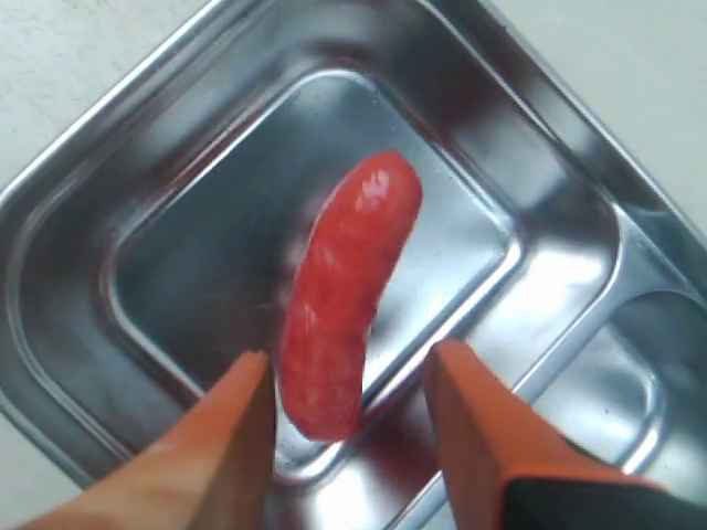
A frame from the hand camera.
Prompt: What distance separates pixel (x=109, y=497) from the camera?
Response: Depth: 66 millimetres.

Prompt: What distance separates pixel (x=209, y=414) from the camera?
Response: Depth: 88 millimetres.

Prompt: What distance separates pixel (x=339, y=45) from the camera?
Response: Depth: 181 millimetres.

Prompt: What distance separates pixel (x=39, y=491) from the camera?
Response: Depth: 174 millimetres.

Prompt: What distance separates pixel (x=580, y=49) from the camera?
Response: Depth: 208 millimetres.

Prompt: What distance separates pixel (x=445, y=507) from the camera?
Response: Depth: 151 millimetres.

